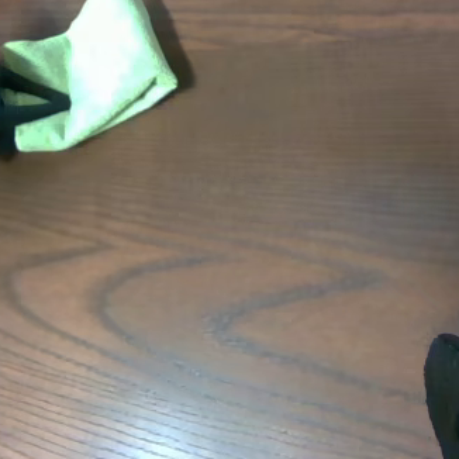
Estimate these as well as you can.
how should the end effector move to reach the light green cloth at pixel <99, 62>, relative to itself Left: 83 mm / up: 21 mm / forward: 318 mm.
